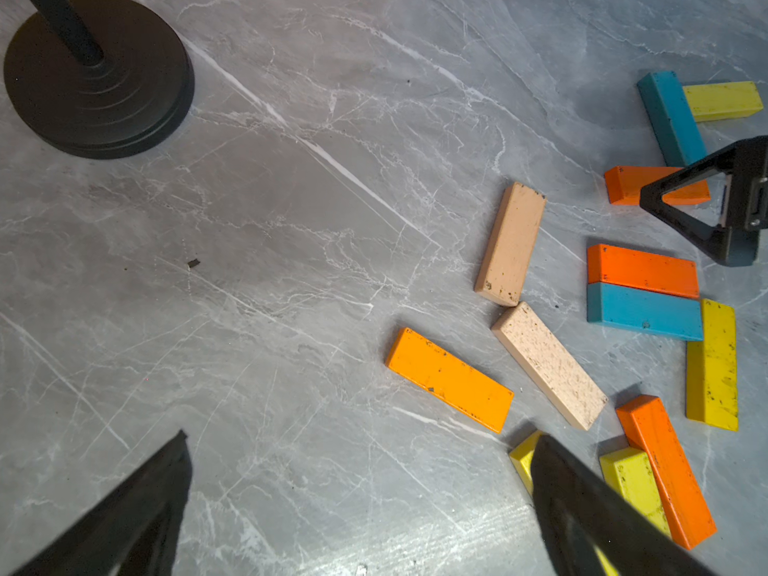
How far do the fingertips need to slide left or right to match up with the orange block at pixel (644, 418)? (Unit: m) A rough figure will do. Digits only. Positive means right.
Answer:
+0.20
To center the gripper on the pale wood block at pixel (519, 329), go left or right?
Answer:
right
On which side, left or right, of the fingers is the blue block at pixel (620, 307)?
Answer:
right
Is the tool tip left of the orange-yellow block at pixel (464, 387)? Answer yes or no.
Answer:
Yes
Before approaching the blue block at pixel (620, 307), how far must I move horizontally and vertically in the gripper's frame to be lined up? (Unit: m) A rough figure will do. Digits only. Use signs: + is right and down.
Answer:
[+0.19, +0.06]
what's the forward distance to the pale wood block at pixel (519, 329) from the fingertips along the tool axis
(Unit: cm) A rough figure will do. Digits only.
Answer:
14
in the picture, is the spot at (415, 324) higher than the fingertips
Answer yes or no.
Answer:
Yes
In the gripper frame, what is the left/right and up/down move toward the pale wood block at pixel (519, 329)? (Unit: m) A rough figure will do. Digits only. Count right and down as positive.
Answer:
[+0.11, +0.07]
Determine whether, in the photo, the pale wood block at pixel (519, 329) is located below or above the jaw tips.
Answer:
Above
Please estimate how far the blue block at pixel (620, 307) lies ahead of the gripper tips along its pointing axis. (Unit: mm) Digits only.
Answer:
158
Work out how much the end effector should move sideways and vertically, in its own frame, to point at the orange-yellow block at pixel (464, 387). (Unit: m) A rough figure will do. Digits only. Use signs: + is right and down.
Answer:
[+0.07, +0.09]
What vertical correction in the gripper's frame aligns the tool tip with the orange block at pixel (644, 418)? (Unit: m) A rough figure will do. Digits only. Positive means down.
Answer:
+0.12
